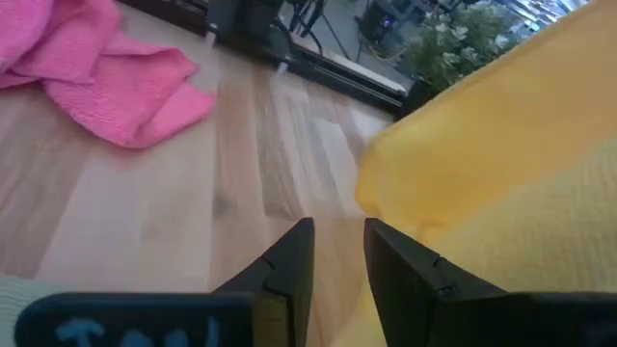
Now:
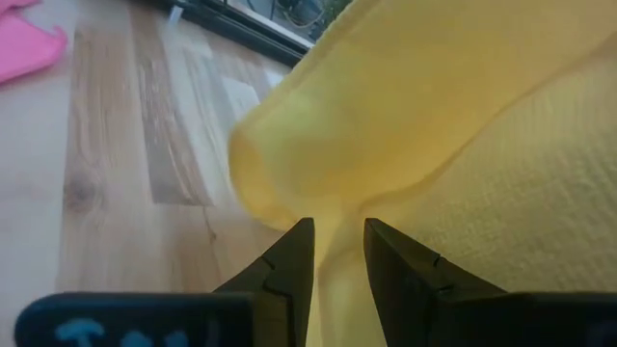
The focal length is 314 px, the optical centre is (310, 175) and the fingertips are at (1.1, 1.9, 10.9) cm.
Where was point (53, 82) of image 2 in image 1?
[206, 127]
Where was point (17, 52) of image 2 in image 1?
[188, 108]
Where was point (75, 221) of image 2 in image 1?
[219, 224]
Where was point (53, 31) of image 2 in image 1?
[206, 91]
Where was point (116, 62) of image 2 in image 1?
[242, 110]
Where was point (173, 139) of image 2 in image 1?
[279, 169]
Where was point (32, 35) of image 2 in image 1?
[196, 96]
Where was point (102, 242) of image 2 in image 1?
[234, 240]
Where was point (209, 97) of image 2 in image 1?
[305, 135]
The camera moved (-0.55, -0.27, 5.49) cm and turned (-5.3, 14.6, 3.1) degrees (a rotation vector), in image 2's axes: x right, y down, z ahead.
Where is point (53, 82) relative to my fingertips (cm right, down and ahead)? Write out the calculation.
Same point in image 1: (206, 127)
Lens distortion: small
With the camera's turn undone = (206, 127) rotated by (5.3, -14.6, -3.1) degrees = (100, 97)
Shift in x = 100 - 53 = 47 px
Pixels from centre = 100 - 310 = -210 px
Depth = (focal length * move right - pixels from centre * move ahead) / shift = (314 * (-0.55) - (-210) * 5.49) / 47 = (-172.7 - (-1152.9)) / 47 = 980.2 / 47 = 20.9 cm
Right of the camera: about -17.3 cm
Down from the camera: about -6.2 cm
Offset = (right, down, depth) - fingertips = (-17.3, -6.2, 20.9) - (1.1, 1.9, 10.9) = (-18.4, -8.1, 10.0) cm
Between the fingers? no
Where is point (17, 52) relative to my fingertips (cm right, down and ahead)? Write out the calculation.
Same point in image 1: (188, 108)
Lens distortion: small
With the camera's turn undone = (188, 108) rotated by (5.3, -14.6, -3.1) degrees = (73, 74)
Shift in x = 73 - 17 = 56 px
Pixels from centre = 73 - 310 = -237 px
Depth = (focal length * move right - pixels from centre * move ahead) / shift = (314 * (-0.55) - (-237) * 5.49) / 56 = (-172.7 - (-1301.13)) / 56 = 1128.43 / 56 = 20.2 cm
Right of the camera: about -19.0 cm
Down from the camera: about -8.0 cm
Offset = (right, down, depth) - fingertips = (-19.0, -8.0, 20.2) - (1.1, 1.9, 10.9) = (-20.1, -9.9, 9.3) cm
Between the fingers? no
